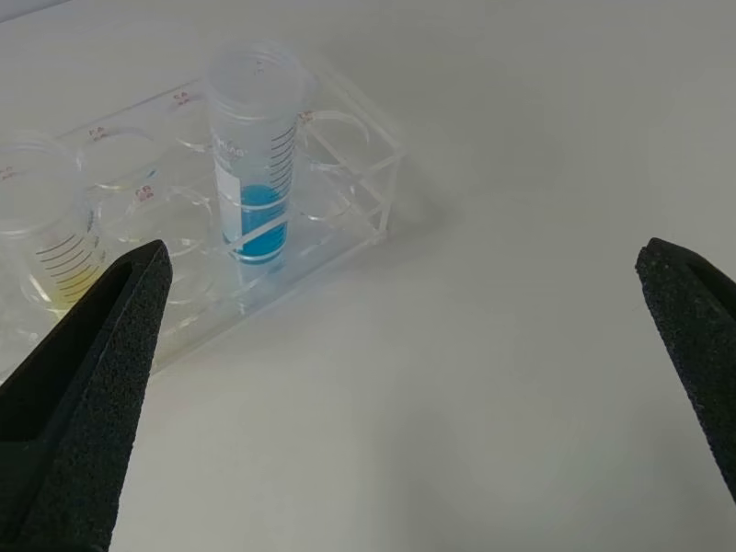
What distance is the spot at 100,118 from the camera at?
~13.2 in
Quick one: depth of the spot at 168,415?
~10.0 in
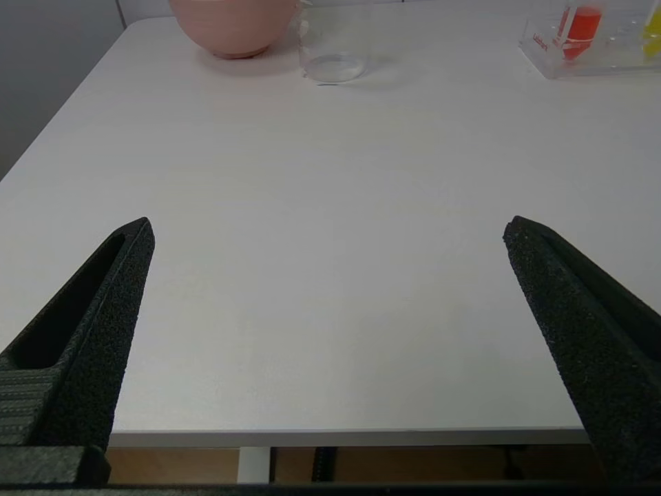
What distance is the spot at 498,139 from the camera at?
~14.6 in
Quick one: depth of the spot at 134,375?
~9.0 in
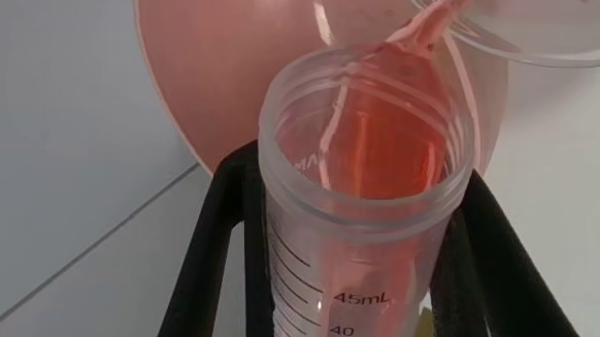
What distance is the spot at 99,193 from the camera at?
~15.6 in
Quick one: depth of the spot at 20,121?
~12.7 in
